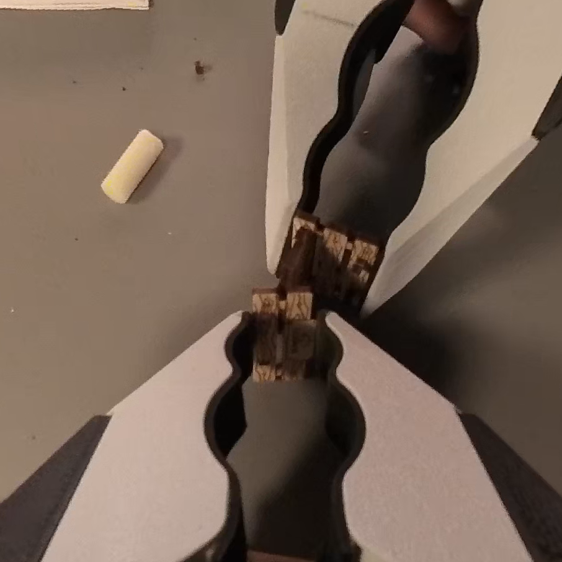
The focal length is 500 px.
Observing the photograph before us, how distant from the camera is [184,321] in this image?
0.545 ft

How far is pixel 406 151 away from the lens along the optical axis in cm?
20.4

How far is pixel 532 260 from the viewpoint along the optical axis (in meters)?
0.181

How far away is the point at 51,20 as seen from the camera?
0.761ft

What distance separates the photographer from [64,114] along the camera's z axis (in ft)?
0.682
